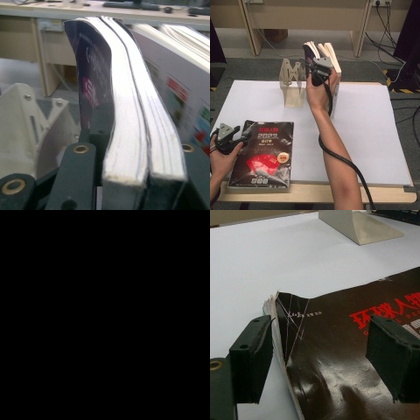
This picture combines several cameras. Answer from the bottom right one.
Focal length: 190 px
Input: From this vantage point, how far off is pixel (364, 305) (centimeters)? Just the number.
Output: 17.3
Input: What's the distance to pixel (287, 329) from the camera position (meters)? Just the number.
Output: 0.134
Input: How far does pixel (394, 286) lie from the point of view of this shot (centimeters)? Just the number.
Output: 19.4
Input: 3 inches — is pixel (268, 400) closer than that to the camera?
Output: No
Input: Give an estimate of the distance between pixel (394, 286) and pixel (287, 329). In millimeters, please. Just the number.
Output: 122
